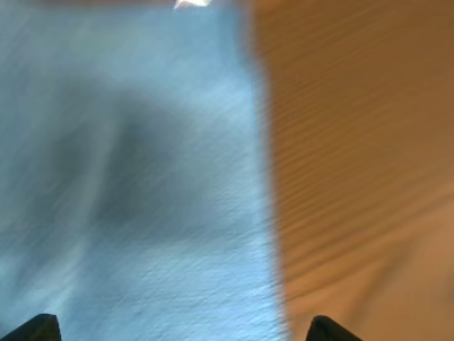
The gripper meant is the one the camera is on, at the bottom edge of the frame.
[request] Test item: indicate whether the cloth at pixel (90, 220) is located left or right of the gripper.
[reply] Left
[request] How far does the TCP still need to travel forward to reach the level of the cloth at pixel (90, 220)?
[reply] 113 millimetres
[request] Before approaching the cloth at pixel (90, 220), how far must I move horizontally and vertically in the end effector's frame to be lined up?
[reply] Left 50 millimetres; down 29 millimetres
